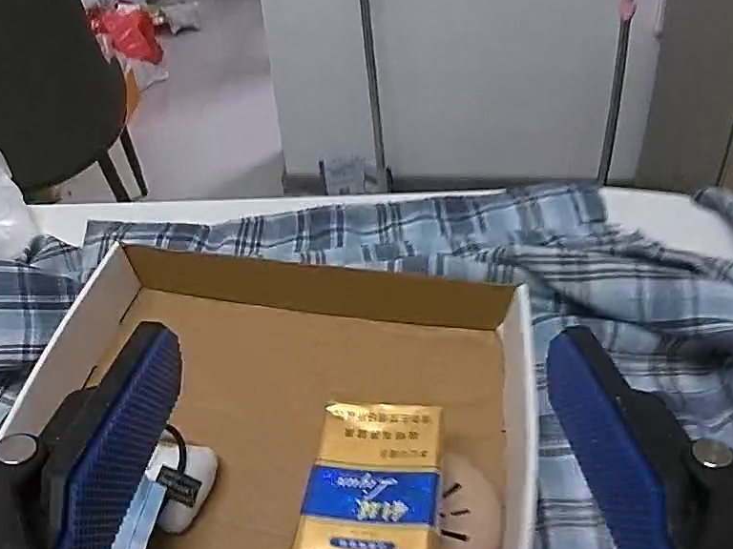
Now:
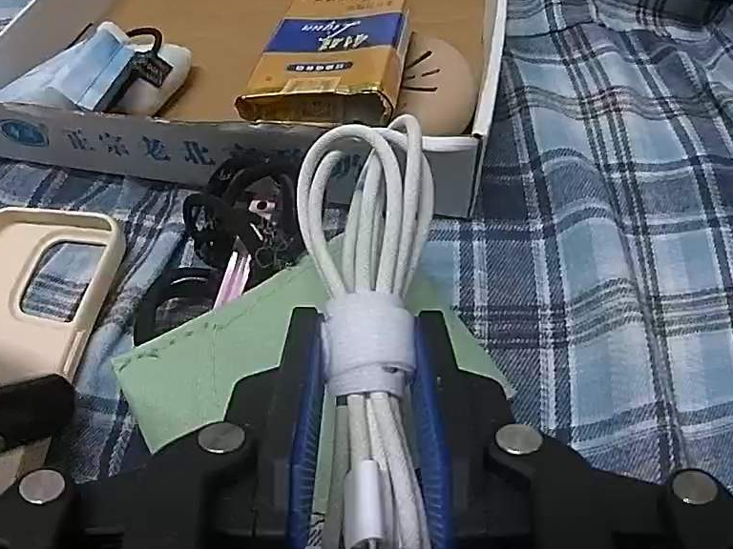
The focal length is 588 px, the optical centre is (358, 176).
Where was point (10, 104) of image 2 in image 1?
hidden
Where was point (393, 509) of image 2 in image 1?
out of view
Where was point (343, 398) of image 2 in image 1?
out of view
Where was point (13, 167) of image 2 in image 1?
out of view
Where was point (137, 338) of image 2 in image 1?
out of view
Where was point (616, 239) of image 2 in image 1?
out of view
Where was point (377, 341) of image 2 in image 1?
out of view
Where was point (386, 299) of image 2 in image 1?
out of view
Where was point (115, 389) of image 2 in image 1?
out of view
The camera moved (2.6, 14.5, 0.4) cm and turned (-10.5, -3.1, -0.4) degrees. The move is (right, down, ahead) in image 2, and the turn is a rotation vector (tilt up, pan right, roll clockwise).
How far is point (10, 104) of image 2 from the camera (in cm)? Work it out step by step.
In image 1: hidden, so can't triangulate
Depth by eye ≈ 21.7 cm
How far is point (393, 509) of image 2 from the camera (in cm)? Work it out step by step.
In image 1: out of view, so can't triangulate
Depth by eye ≈ 8.6 cm
